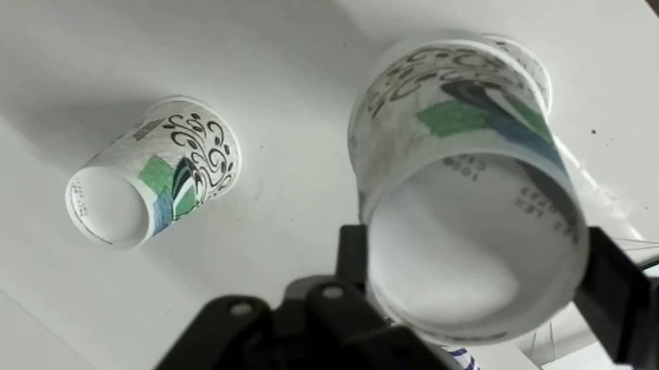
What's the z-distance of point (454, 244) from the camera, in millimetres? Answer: Close to 175 millimetres.
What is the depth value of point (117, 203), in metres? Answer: I'd estimate 0.372 metres.
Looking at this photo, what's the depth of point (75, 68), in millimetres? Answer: Looks like 466 millimetres.
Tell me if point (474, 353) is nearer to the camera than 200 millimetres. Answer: no
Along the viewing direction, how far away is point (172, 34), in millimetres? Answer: That's 435 millimetres.
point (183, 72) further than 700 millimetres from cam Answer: no
